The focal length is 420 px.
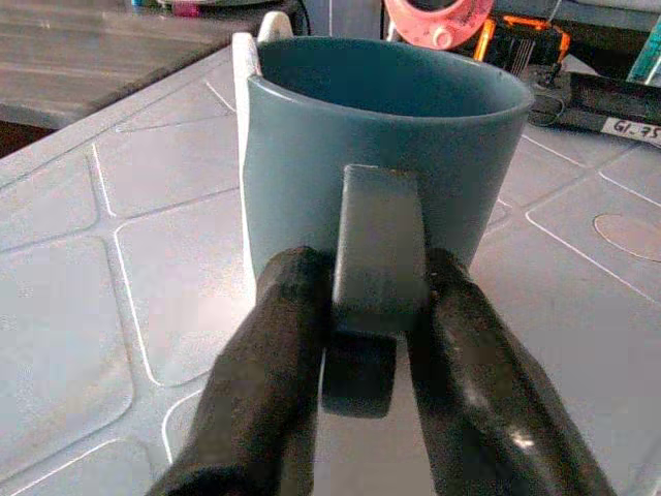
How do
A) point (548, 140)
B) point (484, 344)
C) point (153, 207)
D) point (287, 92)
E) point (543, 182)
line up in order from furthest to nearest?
point (548, 140)
point (543, 182)
point (153, 207)
point (287, 92)
point (484, 344)

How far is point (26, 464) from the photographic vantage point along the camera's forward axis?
0.346ft

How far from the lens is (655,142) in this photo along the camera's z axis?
0.318 m

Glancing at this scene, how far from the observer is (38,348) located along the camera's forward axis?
13.3cm

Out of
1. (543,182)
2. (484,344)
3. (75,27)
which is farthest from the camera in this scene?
(75,27)

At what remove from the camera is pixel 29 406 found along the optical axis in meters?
0.117

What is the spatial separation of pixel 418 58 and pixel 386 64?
11mm

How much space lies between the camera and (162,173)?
23.3 cm

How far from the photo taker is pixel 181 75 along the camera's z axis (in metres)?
0.382

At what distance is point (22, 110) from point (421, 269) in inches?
13.17

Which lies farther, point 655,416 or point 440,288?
point 655,416

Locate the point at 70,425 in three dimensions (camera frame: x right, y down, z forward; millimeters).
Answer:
(-72, 51, 114)

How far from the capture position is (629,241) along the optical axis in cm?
21.5

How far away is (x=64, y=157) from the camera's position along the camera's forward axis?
238 mm

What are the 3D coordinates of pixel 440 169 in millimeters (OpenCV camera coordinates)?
(23, -15, 88)

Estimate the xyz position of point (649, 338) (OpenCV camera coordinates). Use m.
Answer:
(0.124, 0.038, 0.161)

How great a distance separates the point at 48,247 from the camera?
6.82 inches

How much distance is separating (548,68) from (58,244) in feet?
1.305

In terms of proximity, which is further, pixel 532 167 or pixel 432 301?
pixel 532 167

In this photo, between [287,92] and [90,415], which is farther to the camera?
[90,415]

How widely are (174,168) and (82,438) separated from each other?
0.159 m

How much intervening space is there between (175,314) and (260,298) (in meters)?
0.085

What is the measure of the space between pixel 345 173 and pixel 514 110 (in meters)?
0.043
